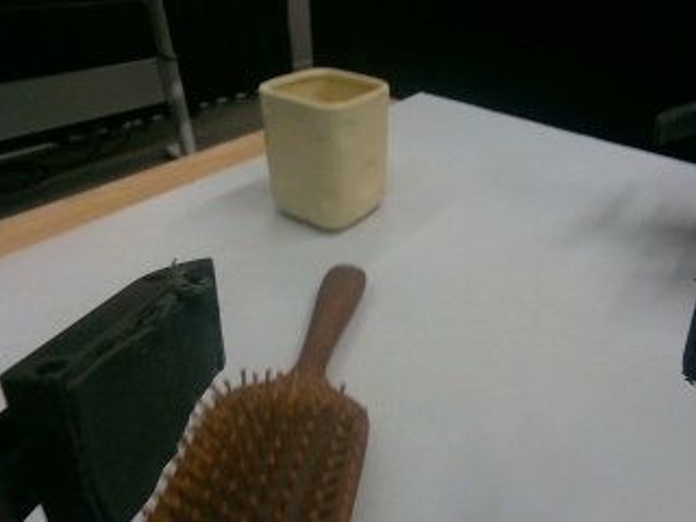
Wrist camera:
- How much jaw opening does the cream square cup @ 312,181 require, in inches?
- 3.8in
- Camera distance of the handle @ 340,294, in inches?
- 12.2in
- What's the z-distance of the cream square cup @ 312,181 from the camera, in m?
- 0.375m
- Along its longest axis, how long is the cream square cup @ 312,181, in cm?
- 13.8cm
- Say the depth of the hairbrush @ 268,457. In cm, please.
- 20.0cm
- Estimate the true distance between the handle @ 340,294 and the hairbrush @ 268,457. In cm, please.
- 12.8cm
